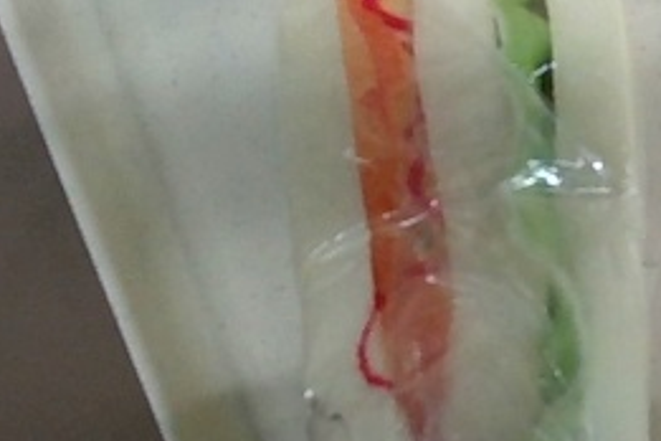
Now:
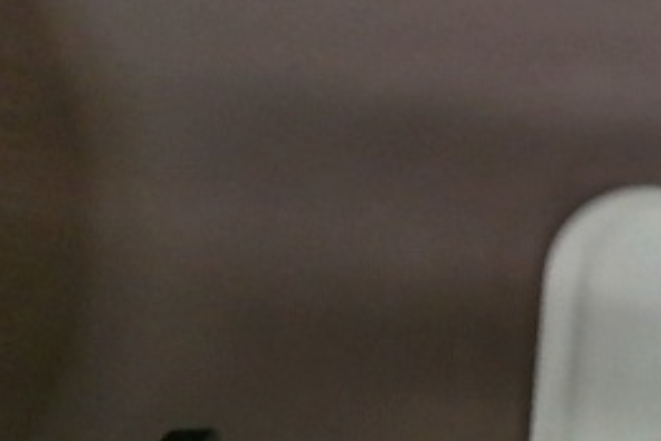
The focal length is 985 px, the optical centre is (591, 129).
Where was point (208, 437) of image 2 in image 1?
on the gripper
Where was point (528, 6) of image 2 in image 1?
out of view
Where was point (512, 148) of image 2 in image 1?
out of view
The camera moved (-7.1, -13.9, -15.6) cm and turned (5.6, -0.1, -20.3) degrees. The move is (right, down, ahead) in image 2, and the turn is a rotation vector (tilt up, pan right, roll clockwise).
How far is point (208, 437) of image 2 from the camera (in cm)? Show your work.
In image 1: it moves with the camera, so can't triangulate
Depth ≈ 14.6 cm
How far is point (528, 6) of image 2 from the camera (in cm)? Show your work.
In image 1: out of view, so can't triangulate
Depth ≈ 31.8 cm
